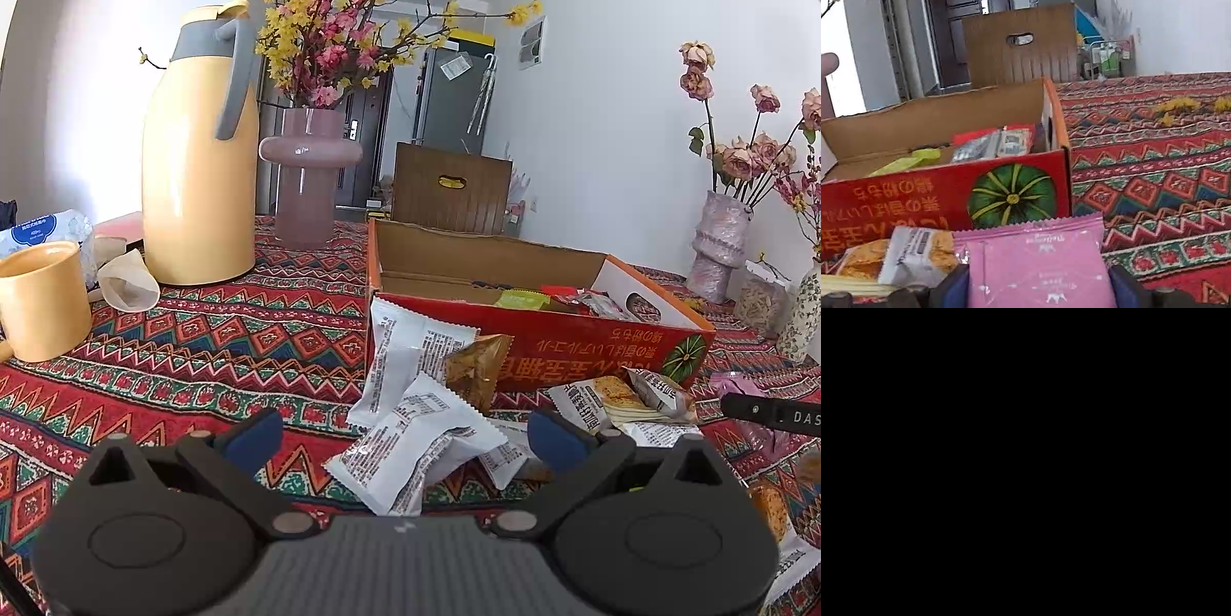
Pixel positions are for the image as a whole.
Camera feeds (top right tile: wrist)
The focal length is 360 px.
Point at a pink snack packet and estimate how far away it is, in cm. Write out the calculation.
Pixel: (1041, 293)
Edge pixels: (968, 299), (1113, 292)
Size in pixels = √((1113 - 968)² + (299 - 292)²) = 145 px
Actual size ≈ 5.1 cm
Depth = focal length · actual size / size in pixels = 360 · 5.1 / 145 = 12.7 cm
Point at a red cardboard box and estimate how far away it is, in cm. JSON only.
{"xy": [924, 199], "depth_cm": 22.7}
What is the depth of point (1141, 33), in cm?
178.0
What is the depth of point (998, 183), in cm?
22.4
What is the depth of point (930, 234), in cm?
22.1
